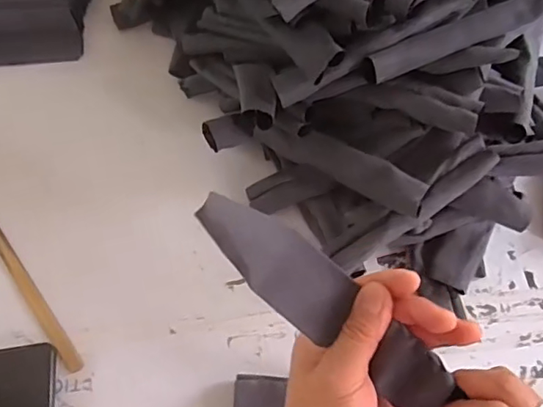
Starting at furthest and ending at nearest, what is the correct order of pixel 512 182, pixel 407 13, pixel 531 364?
1. pixel 512 182
2. pixel 531 364
3. pixel 407 13

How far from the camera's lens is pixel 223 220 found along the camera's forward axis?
0.305 m

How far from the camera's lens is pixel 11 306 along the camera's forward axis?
1.769ft

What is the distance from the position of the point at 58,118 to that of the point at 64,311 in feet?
0.771

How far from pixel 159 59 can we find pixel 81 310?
1.027ft

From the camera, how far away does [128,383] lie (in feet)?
1.652

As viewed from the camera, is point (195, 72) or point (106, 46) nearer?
point (195, 72)

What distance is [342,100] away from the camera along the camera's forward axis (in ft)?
1.692

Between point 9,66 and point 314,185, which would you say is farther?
point 9,66

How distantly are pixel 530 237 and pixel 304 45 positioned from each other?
0.984 feet

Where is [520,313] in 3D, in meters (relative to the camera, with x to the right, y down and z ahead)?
(0.240, 0.106, 0.521)

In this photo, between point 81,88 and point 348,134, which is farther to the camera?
point 81,88

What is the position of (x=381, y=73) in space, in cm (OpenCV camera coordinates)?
(9.3, -11.0, 46.2)

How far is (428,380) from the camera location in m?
0.310

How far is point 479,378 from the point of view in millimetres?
299

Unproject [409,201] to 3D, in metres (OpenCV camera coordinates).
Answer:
(0.120, -0.002, 0.476)

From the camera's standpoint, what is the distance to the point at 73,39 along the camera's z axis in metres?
0.675

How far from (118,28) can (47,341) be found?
395 millimetres

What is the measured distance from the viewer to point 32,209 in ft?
1.924

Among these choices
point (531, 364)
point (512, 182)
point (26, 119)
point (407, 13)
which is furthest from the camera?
point (26, 119)

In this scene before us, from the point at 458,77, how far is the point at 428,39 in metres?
0.050

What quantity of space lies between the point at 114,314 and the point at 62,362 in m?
0.064

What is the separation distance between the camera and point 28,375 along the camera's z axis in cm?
50.1
